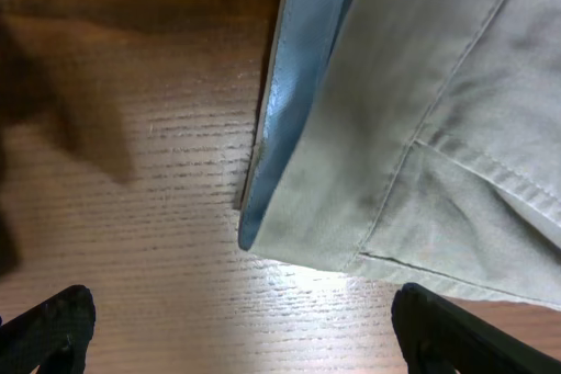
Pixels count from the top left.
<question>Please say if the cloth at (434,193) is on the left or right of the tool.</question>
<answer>Hmm, right.</answer>
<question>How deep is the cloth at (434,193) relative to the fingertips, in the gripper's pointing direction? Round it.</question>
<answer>Still 4 centimeters.</answer>
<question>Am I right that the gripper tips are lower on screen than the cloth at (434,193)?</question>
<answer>Yes.</answer>
